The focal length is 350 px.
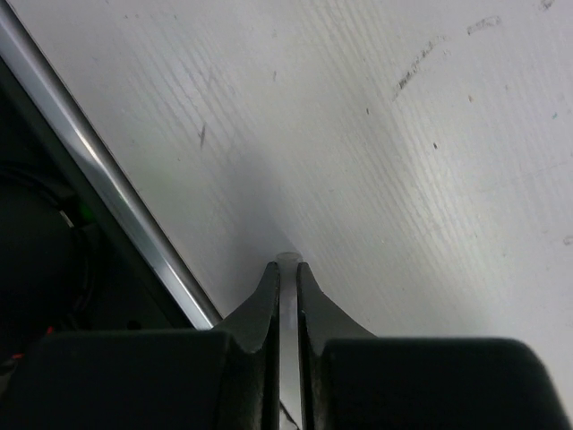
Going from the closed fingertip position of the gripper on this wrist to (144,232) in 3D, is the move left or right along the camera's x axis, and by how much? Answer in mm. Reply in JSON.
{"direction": "left", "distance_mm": 57}

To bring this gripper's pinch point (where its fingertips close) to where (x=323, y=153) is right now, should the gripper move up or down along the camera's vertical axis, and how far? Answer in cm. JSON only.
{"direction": "up", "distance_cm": 4.3}

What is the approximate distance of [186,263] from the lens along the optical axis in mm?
146

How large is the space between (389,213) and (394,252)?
0.016 meters

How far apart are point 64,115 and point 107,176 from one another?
2.6cm

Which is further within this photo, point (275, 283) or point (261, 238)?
point (261, 238)

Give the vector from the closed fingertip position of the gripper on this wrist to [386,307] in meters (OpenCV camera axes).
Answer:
(0.041, 0.019, 0.000)

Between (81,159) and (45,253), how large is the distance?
0.124ft

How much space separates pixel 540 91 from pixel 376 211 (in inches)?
2.87

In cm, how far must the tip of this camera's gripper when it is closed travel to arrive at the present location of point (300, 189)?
3.3

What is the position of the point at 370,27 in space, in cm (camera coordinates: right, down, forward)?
(2.7, -6.7, 12.2)

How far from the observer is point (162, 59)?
0.411ft

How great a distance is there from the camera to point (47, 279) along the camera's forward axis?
11.6 cm

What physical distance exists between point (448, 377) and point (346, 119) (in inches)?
4.39

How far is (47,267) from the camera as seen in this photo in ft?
0.376

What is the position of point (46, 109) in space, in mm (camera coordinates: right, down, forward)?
(-89, -40, 125)

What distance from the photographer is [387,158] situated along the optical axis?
133mm

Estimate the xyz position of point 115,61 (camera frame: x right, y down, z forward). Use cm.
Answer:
(-6.4, -5.7, 12.6)

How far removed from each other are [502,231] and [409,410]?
0.440ft

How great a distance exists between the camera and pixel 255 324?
84 millimetres

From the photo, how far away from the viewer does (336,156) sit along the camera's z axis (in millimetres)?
133

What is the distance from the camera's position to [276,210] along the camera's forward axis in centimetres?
13.9

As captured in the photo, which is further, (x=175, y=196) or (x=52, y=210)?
(x=175, y=196)

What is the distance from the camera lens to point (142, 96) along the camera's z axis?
0.422 feet
